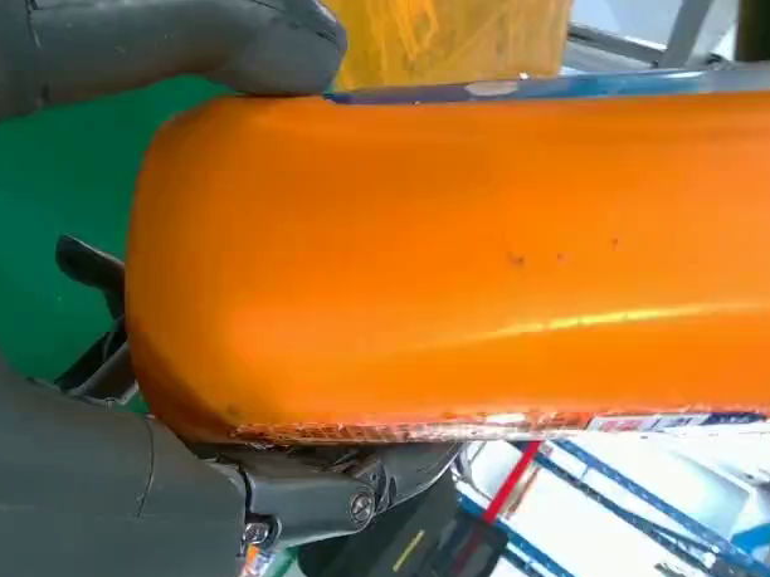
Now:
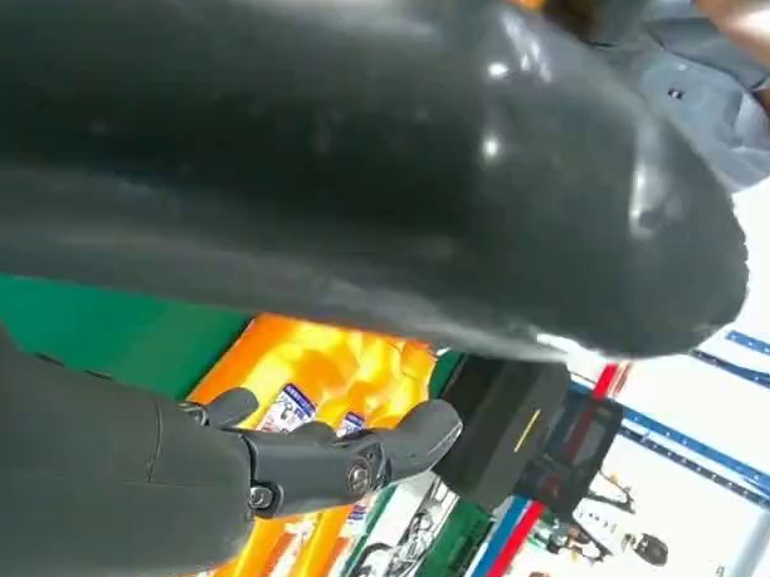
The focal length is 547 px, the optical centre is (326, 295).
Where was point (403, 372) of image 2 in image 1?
hidden
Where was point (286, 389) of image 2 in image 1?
hidden
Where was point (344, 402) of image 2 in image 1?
hidden
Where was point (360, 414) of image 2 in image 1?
hidden
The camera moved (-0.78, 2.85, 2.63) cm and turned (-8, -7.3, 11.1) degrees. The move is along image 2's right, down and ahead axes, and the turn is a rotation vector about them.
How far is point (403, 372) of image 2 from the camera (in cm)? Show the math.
Same point in image 1: hidden, so can't triangulate
Estimated depth ≈ 44.7 cm
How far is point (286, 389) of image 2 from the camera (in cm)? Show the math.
Same point in image 1: hidden, so can't triangulate
Estimated depth ≈ 31.6 cm
